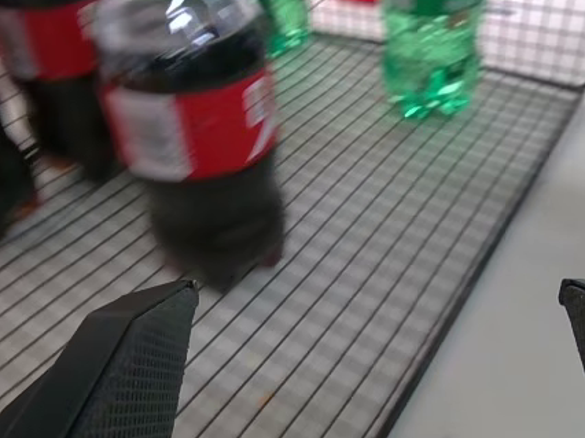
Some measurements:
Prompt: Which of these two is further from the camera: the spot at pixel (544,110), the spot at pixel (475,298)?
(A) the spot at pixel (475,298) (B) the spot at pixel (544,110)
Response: B

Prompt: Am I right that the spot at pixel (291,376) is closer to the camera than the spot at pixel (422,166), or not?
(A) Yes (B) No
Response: A

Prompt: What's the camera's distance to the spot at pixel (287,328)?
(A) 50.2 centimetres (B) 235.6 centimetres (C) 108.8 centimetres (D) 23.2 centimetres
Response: D

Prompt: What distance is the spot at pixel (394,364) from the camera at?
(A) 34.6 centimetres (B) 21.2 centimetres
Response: B

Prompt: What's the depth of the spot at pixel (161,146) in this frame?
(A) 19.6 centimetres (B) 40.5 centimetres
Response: A

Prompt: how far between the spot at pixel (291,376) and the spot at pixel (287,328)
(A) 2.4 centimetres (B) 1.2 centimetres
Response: A

